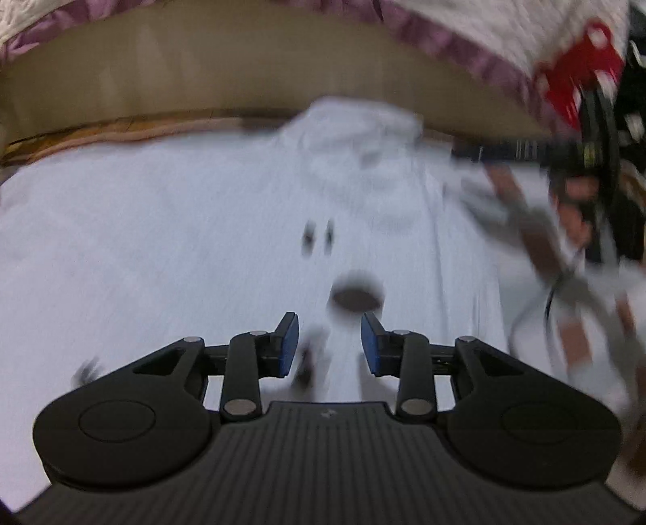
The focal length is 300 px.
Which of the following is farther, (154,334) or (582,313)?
(582,313)

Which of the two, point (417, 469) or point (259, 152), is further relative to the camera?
point (259, 152)

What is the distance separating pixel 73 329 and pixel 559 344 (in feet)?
1.632

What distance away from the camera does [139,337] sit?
202mm

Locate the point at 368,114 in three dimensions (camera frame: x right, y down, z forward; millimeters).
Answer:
(56, -194, 386)

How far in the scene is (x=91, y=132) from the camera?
0.340m

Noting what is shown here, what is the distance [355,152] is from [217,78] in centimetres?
22.6

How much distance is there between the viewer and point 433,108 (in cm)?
43.2

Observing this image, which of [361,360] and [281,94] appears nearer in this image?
[361,360]

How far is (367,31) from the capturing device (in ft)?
1.044

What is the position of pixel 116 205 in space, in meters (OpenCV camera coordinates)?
(-0.232, -0.054, 0.273)

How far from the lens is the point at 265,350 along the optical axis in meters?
0.097

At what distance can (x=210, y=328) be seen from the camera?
21.8 centimetres

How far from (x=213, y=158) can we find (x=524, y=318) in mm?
394

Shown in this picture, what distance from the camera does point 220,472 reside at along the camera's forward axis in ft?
0.133

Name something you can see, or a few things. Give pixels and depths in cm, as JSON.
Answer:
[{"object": "white shirt", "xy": [182, 250], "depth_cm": 24.9}]

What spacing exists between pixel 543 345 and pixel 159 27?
60.3 cm

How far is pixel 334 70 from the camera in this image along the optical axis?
37.0 centimetres
